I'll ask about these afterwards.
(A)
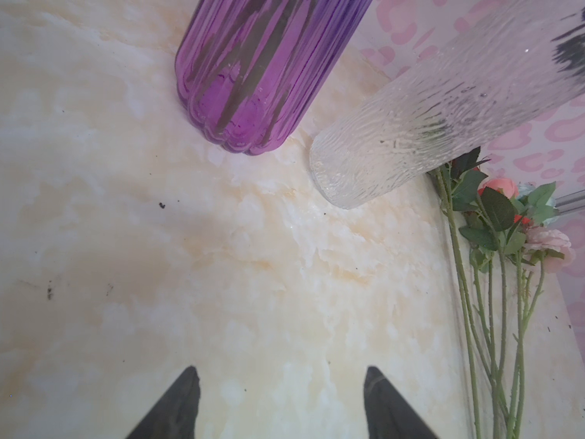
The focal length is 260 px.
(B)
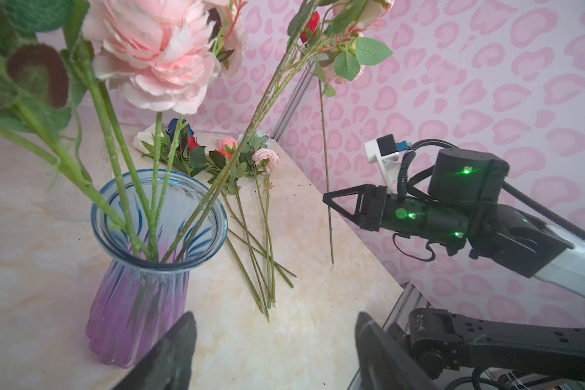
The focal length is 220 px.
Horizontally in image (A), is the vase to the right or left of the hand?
Right.
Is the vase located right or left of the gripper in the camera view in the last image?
Left.
